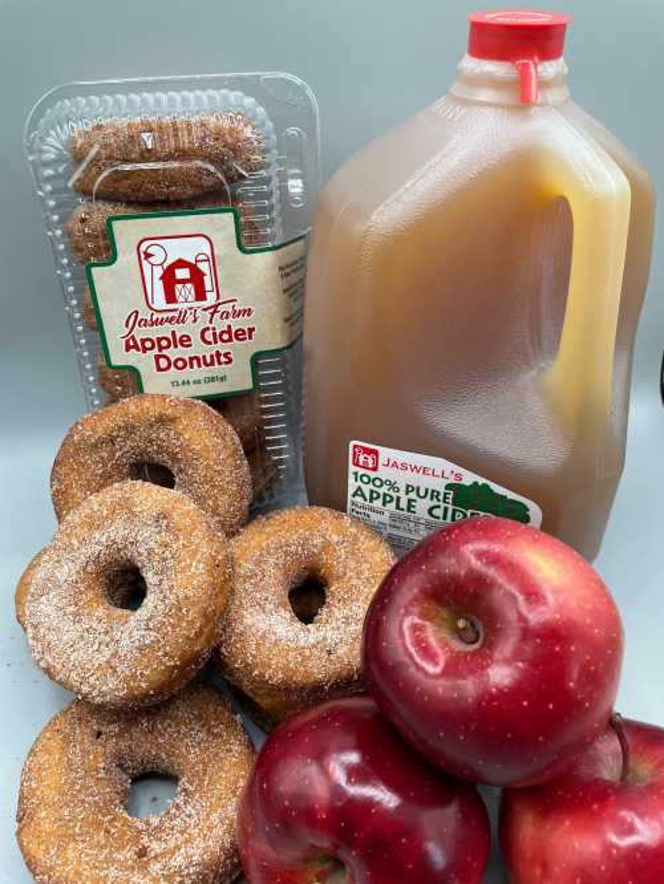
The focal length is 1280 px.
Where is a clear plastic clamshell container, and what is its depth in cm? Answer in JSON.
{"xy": [173, 217], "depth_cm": 58.0}
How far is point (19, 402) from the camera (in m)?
0.740
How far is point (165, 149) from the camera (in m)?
0.568
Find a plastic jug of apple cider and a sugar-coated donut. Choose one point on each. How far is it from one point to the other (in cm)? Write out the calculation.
Plastic jug of apple cider: pixel (480, 305), depth ≈ 54.0 cm
Sugar-coated donut: pixel (93, 596), depth ≈ 53.8 cm
Gap across the image ≈ 20.3 cm
Depth gap = 54.0 - 53.8 = 0.2 cm
Straight-line distance = √(gap across the image² + depth gap²) = √(20.3² + 0.2²) = 20.3 cm
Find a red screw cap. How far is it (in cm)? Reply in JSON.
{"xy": [518, 41], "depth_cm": 50.4}
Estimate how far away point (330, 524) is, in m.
0.570
